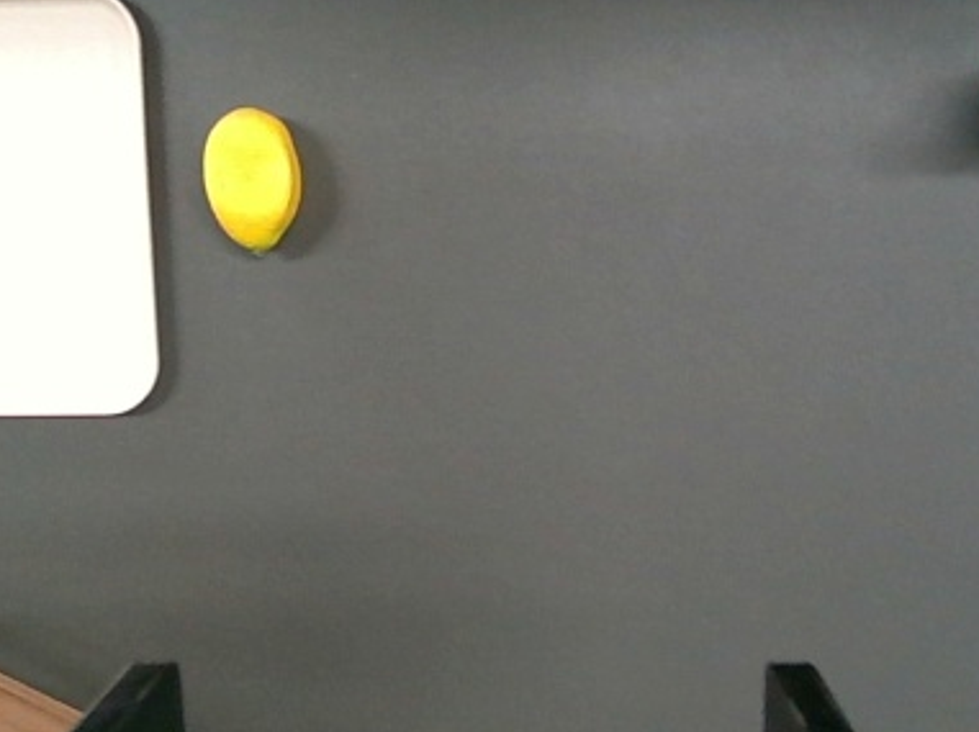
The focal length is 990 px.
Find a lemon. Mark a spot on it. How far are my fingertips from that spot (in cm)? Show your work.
Where the fingertips would meet: at (463, 682), depth ≈ 15.5 cm
Lemon: at (253, 175), depth ≈ 59.1 cm
Forward = object depth − fingertip depth = 59.1 − 15.5 = 43.6 cm
Right of the fingertips ≈ -15.3 cm
Down from the fingertips ≈ -15.3 cm
Distance = √(forward² + right² + down²) = √(43.6² + (-15.3)² + (-15.3)²) = 48.7 cm
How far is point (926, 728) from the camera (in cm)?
66.6
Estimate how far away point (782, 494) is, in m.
0.648
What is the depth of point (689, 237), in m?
0.630
